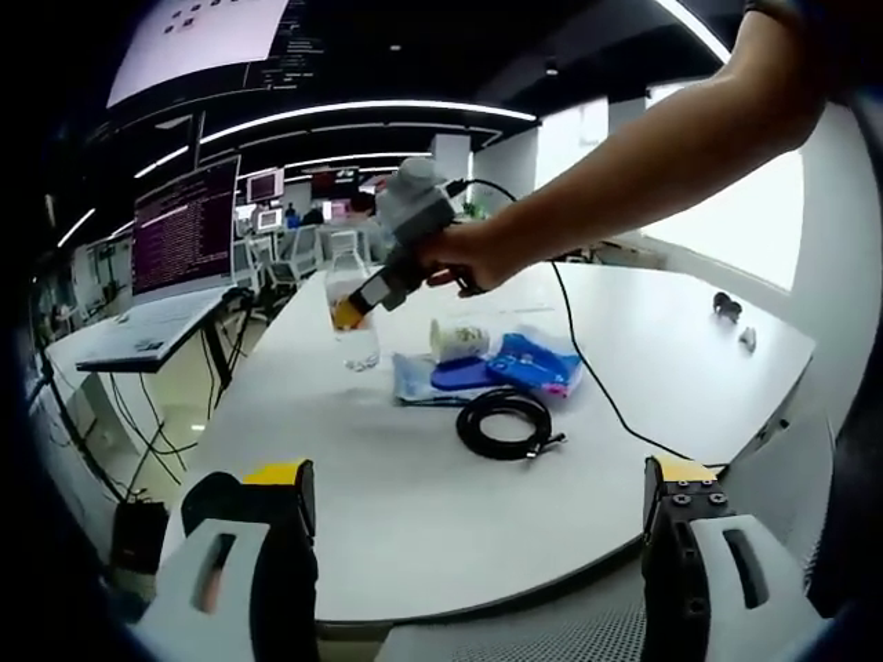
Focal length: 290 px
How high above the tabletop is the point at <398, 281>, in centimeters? 17.8
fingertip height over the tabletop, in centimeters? 15.0
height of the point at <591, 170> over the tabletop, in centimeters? 28.7
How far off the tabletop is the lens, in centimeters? 25.0
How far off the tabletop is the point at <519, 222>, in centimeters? 23.9
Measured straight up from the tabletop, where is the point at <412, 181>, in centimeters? 27.4
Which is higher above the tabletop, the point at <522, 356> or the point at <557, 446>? point at <522, 356>
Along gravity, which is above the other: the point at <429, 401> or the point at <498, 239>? point at <498, 239>
